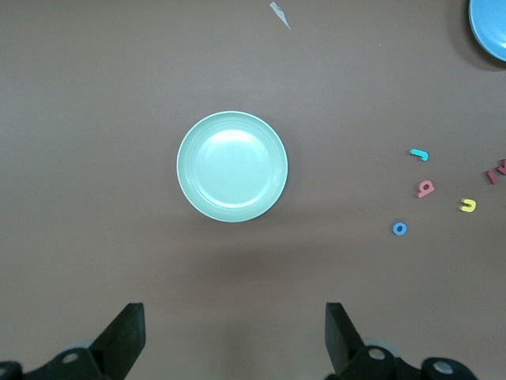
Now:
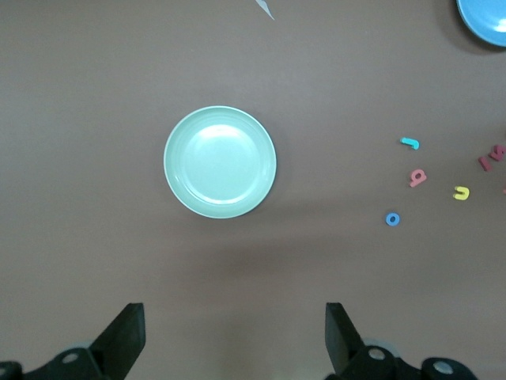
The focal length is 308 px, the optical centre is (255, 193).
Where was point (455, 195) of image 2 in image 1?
[461, 207]
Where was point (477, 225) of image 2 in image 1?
[483, 237]
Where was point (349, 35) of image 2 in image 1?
[363, 47]
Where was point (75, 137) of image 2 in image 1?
[89, 136]
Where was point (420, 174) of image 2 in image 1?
[428, 185]
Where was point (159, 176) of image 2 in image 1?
[170, 178]
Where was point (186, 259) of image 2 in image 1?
[193, 261]
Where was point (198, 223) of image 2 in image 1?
[208, 226]
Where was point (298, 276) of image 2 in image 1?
[304, 282]
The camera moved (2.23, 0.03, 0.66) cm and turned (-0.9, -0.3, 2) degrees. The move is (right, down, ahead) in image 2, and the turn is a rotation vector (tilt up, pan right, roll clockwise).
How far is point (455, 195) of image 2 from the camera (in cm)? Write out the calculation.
Same point in image 1: (461, 207)
Lens distortion: small
With the camera's turn undone = (461, 207) rotated by (0.9, 0.3, -2) degrees = (464, 195)
Disparity in x = 464 - 455 = 9 px, too small to triangulate
Depth by eye ~ 56.3 cm
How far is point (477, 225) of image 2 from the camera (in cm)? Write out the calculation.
Same point in image 1: (483, 237)
Lens distortion: small
With the camera's turn undone = (483, 237) rotated by (0.9, 0.3, -2) degrees = (486, 224)
Disparity in x = 486 - 477 = 9 px, too small to triangulate
Depth by eye ~ 57.7 cm
